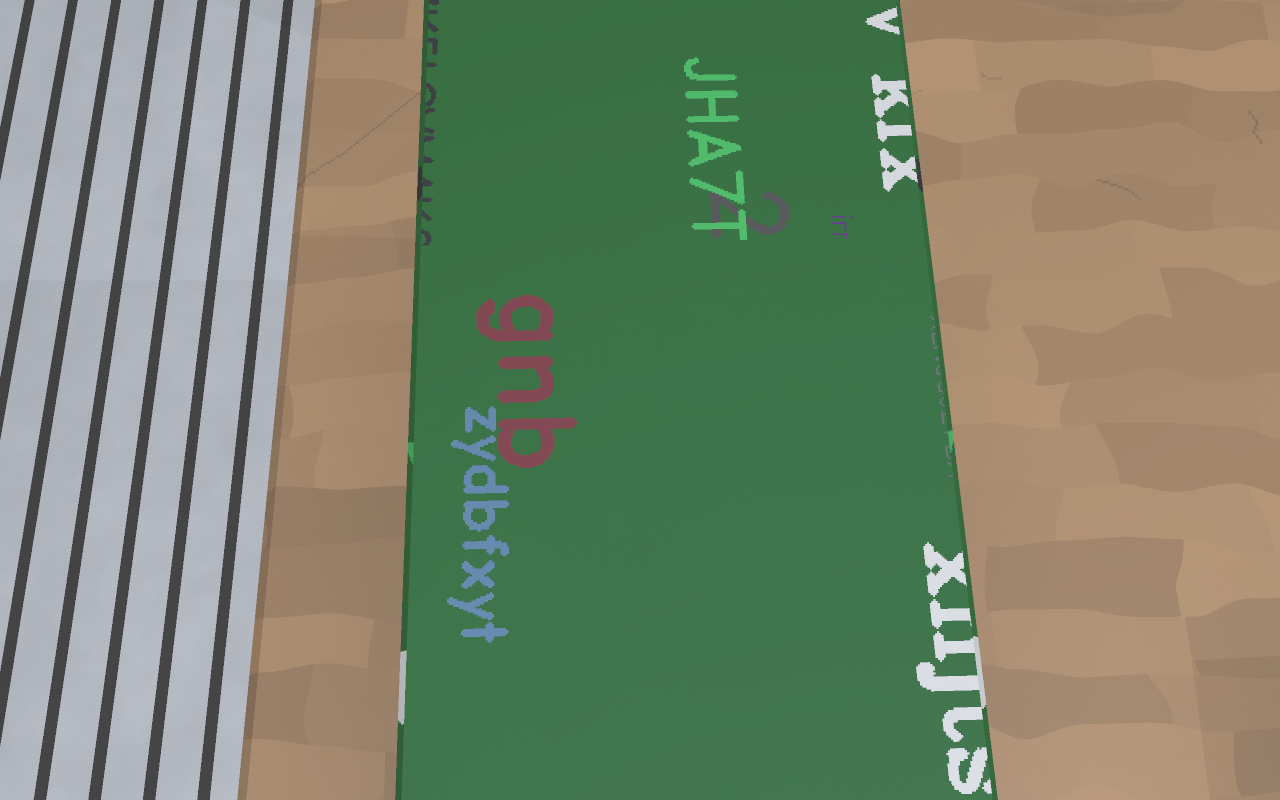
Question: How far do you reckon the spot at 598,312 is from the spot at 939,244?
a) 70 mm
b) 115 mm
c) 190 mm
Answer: b

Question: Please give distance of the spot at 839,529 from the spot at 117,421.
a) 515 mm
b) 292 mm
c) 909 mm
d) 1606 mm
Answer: c

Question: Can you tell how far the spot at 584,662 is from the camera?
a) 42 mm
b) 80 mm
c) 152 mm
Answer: c

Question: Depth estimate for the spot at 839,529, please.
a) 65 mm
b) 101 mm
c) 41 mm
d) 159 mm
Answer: d

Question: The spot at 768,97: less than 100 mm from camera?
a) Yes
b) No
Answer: b

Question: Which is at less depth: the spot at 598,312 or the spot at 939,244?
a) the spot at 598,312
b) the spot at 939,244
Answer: a

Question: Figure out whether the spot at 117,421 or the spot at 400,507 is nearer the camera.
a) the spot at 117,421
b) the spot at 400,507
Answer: b

